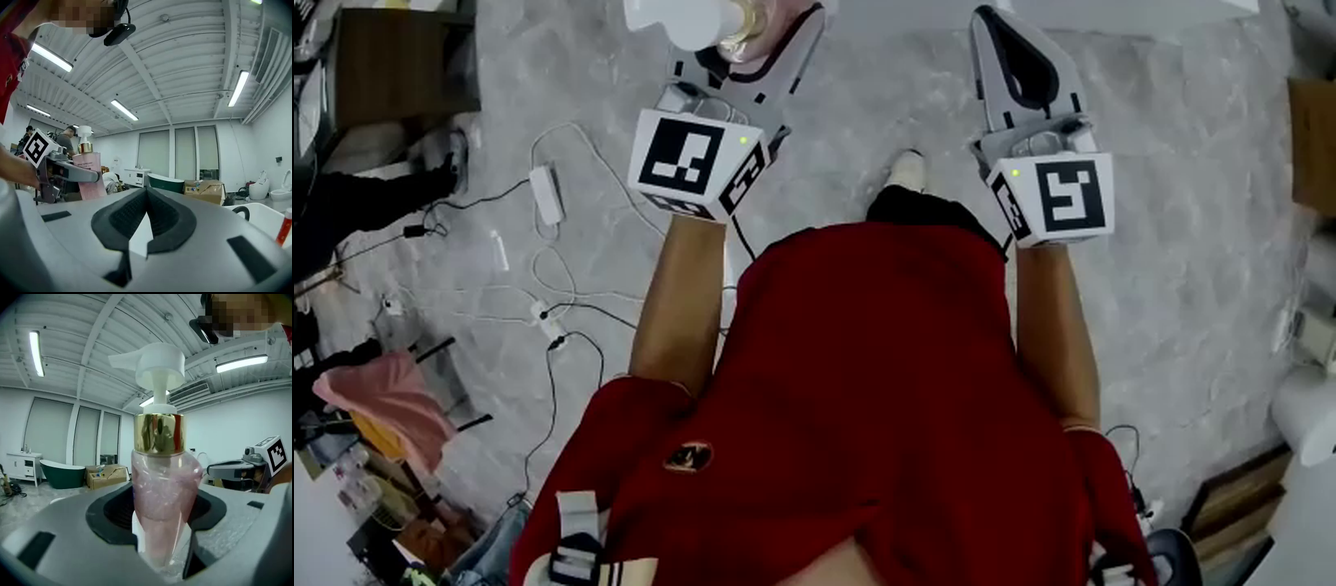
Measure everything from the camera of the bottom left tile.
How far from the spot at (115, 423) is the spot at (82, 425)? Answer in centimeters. 133.1 centimeters
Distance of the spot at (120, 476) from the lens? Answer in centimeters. 185.3 centimeters
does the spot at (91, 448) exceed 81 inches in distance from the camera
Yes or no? yes
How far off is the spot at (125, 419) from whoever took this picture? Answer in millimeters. 3750 millimeters
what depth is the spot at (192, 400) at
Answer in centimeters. 238.3 centimeters
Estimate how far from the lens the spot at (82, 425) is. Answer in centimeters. 271.1 centimeters
